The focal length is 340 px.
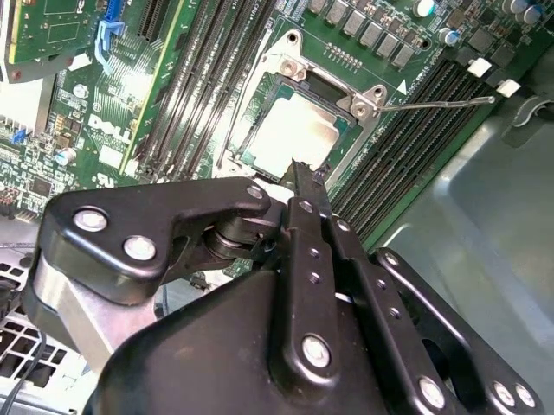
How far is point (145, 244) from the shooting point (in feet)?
0.231

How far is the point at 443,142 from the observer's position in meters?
0.201

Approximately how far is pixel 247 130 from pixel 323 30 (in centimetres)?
6.8

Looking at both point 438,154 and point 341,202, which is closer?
point 438,154

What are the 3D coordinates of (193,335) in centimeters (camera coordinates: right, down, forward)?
(-1.5, 2.3, 6.0)

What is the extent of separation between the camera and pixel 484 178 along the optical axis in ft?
0.619

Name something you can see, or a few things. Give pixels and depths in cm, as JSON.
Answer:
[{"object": "thin locking lever", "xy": [437, 104], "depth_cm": 14.8}]

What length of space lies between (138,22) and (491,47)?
18.4cm

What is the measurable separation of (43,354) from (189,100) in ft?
0.670

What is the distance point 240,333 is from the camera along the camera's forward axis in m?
0.066

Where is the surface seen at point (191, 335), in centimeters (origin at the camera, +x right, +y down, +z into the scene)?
(-1.5, 2.3, 6.0)

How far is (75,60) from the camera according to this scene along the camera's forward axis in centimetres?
18.8

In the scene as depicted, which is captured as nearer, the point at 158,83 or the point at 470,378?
the point at 470,378

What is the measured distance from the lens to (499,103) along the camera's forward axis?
0.197 m

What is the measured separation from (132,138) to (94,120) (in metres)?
0.049

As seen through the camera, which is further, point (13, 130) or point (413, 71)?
point (13, 130)

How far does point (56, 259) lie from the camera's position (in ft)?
0.218

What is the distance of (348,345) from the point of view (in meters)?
0.076
